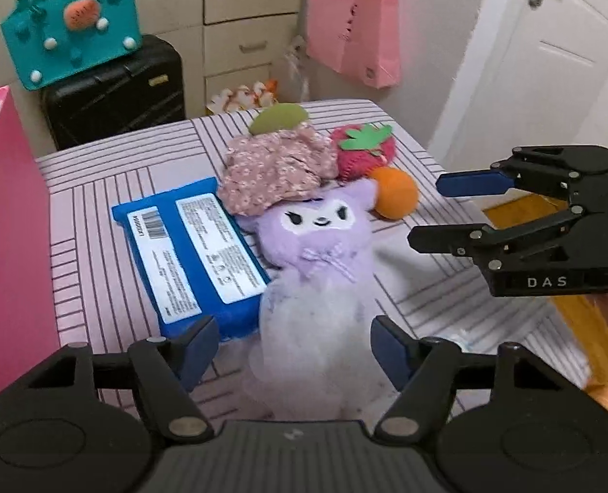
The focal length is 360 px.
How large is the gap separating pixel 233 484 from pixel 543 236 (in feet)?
0.611

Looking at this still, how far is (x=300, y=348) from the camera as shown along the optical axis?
0.554ft

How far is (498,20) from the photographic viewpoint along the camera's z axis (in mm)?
580

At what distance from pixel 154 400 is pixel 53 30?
804mm

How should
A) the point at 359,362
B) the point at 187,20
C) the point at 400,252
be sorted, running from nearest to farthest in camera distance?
the point at 359,362 < the point at 400,252 < the point at 187,20

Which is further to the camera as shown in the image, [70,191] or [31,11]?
[31,11]

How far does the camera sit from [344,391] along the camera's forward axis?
167mm

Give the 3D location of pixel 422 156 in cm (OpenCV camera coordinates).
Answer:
(12.6, -9.5, 36.2)

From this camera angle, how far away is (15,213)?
0.531ft

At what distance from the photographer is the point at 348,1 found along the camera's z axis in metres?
0.764

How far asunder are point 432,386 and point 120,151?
326 millimetres

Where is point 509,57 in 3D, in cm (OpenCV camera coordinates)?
(50.0, -45.0, 68.0)

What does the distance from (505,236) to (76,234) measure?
0.947 feet

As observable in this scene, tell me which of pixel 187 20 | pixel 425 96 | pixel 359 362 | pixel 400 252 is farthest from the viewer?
pixel 187 20

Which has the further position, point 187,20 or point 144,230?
point 187,20

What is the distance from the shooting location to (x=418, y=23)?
69.2 cm

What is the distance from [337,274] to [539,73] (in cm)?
98.8

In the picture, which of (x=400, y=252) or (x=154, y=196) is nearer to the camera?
(x=154, y=196)

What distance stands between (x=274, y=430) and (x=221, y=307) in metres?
0.154

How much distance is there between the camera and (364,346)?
0.178m

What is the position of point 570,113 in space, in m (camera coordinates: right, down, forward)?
(1.009, -0.490, 1.013)

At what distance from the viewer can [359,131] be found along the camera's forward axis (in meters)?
0.300

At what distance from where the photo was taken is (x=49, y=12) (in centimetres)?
46.9
